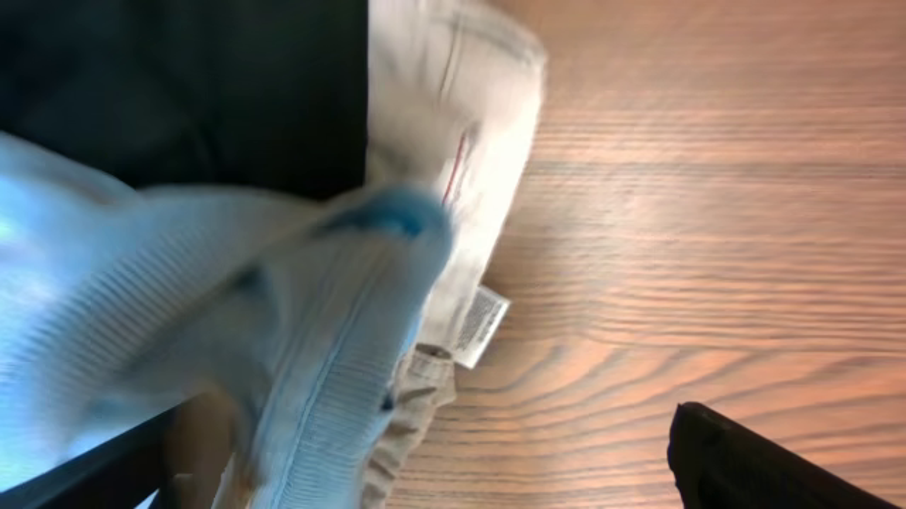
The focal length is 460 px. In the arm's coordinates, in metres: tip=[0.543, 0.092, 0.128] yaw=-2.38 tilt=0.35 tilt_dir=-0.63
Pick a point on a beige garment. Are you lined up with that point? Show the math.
Beige garment: at (457, 58)
Spot straight below the gripper: (466, 315)
Gap right in the picture ≈ -0.004 m
Gap up in the picture ≈ 0.095 m
Picture right, in the arm's axes = (cos(yaw), sin(yaw)) = (cos(-2.38), sin(-2.38)) = (-0.724, -0.690)
Picture up, in the arm's axes = (-sin(yaw), cos(yaw)) = (0.690, -0.724)
Move = gap right * picture right + gap up * picture up = -0.004 * (-0.724, -0.690) + 0.095 * (0.690, -0.724) = (0.068, -0.066) m
Goal = tip + move = (0.543, 0.092) + (0.068, -0.066) = (0.611, 0.026) m
Length of the move = sqrt(0.068^2 + (-0.066)^2) = 0.095 m
Lined up (within 0.02 m)? 0.095 >= 0.02, so no
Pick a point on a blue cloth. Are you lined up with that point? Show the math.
Blue cloth: at (190, 289)
Spot straight below the gripper: (466, 315)
Gap right in the picture ≈ -0.064 m
Gap up in the picture ≈ 0.023 m
Picture right, in the arm's axes = (cos(yaw), sin(yaw)) = (cos(-2.38), sin(-2.38)) = (-0.724, -0.690)
Picture up, in the arm's axes = (-sin(yaw), cos(yaw)) = (0.690, -0.724)
Move = gap right * picture right + gap up * picture up = -0.064 * (-0.724, -0.690) + 0.023 * (0.690, -0.724) = (0.062, 0.028) m
Goal = tip + move = (0.543, 0.092) + (0.062, 0.028) = (0.605, 0.120) m
Length of the move = sqrt(0.062^2 + 0.028^2) = 0.068 m
Lined up (within 0.02 m)? 0.068 >= 0.02, so no
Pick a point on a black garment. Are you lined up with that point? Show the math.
Black garment: at (177, 91)
Spot straight below the gripper: (466, 315)
Gap right in the picture ≈ -0.084 m
Gap up in the picture ≈ 0.076 m
Picture right, in the arm's axes = (cos(yaw), sin(yaw)) = (cos(-2.38), sin(-2.38)) = (-0.724, -0.690)
Picture up, in the arm's axes = (-sin(yaw), cos(yaw)) = (0.690, -0.724)
Move = gap right * picture right + gap up * picture up = -0.084 * (-0.724, -0.690) + 0.076 * (0.690, -0.724) = (0.113, 0.003) m
Goal = tip + move = (0.543, 0.092) + (0.113, 0.003) = (0.656, 0.095) m
Length of the move = sqrt(0.113^2 + 0.003^2) = 0.113 m
Lined up (within 0.02 m)? 0.113 >= 0.02, so no
